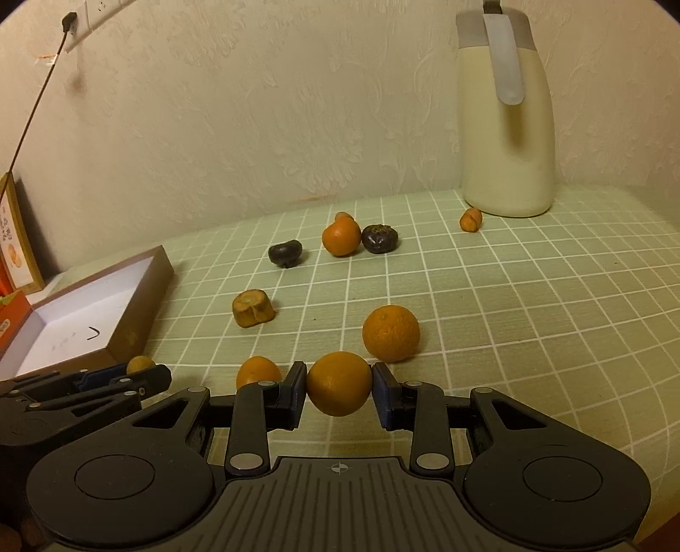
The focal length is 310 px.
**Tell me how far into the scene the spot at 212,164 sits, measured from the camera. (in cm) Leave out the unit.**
46.8

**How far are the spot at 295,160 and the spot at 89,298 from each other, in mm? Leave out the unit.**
394

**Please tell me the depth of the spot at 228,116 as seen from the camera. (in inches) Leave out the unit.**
16.5

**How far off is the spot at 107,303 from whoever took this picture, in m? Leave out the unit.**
0.379

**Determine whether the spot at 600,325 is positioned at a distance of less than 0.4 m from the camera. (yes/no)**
Yes

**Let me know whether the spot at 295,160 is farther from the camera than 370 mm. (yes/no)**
Yes

